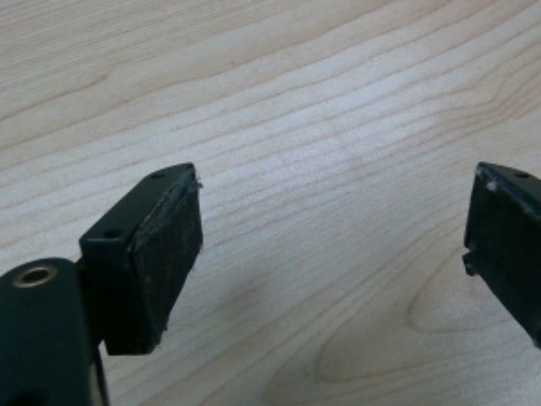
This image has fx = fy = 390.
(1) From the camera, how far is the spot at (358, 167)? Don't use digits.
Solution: Thirteen centimetres
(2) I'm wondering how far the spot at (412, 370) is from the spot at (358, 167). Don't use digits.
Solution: Seven centimetres
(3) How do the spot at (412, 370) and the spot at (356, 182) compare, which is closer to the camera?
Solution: The spot at (412, 370)
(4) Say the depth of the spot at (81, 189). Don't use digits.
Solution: Fourteen centimetres
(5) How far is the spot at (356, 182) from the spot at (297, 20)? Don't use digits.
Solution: Eight centimetres
